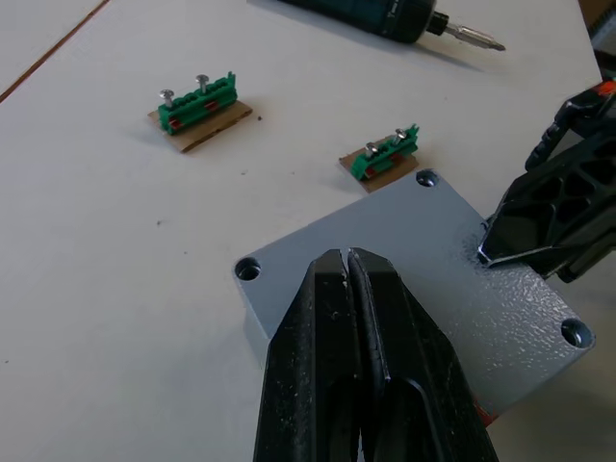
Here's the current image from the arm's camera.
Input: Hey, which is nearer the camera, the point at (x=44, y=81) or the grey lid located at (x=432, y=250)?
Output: grey lid located at (x=432, y=250)
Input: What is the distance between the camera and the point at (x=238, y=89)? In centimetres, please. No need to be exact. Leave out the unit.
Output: 23
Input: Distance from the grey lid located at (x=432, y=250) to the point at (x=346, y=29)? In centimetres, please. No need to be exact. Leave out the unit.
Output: 23
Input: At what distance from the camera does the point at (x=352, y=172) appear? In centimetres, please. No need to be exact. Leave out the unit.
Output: 21
